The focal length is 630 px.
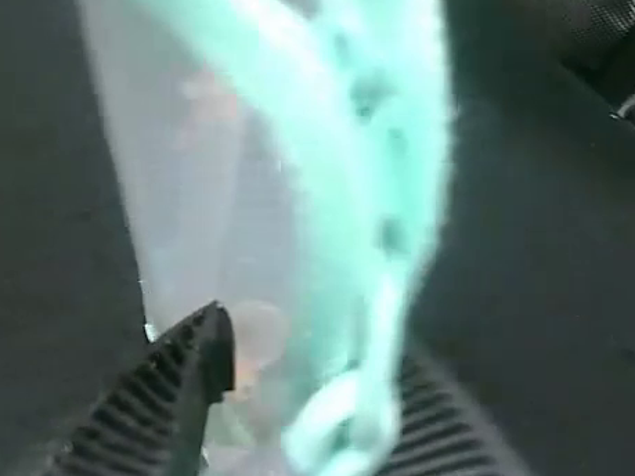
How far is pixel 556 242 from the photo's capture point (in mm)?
365

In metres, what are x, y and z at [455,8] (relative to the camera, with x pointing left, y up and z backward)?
(-0.101, 0.167, -0.466)

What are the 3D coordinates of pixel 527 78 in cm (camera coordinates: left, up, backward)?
(-14.5, 11.0, -44.1)

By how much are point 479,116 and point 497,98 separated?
0.085 ft

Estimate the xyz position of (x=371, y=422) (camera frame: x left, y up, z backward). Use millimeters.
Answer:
(-8, -27, -92)

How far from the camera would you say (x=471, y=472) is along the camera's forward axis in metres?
0.087

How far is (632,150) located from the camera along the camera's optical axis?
427 mm

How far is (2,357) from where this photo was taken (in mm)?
255

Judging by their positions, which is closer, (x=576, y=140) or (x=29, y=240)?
(x=29, y=240)

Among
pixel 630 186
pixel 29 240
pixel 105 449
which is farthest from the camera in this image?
pixel 630 186

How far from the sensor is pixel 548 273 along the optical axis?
0.351m

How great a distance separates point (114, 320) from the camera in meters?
0.274

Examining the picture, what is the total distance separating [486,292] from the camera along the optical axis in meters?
0.334

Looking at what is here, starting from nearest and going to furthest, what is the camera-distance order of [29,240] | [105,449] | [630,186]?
[105,449]
[29,240]
[630,186]

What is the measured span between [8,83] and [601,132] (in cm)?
36.6

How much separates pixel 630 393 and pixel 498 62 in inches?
9.25

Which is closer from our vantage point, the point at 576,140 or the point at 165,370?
the point at 165,370

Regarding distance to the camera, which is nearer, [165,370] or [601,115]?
[165,370]

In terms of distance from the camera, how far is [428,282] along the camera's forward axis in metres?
0.329

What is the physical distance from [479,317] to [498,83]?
184 millimetres

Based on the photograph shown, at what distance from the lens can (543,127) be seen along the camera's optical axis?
1.366ft

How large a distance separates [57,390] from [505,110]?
0.318m

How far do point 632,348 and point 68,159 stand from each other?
308 mm
